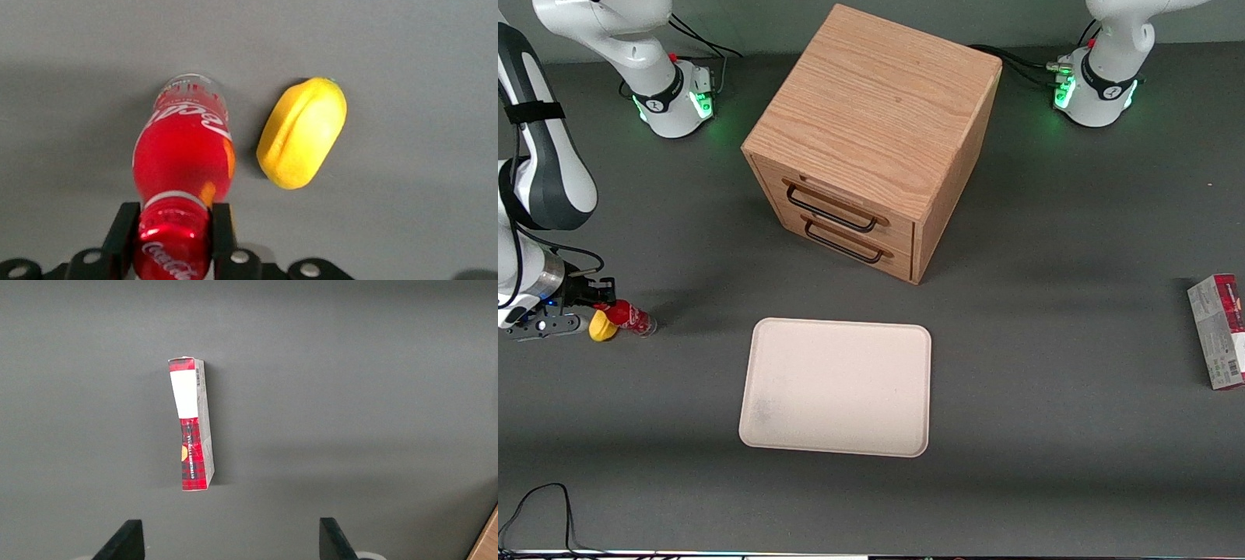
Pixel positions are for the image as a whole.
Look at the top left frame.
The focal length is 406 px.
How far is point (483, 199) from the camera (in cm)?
32.0
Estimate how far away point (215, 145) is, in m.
0.183
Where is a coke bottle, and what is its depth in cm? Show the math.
Pixel: (181, 169)
Edge pixels: (135, 183), (229, 183)
Span in pixels = 229 - 135 = 94 px
True span ≈ 4.1 cm
Distance from the camera = focal length · true span / span in pixels = 406 · 4.1 / 94 = 17.7 cm
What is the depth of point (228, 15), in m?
0.288
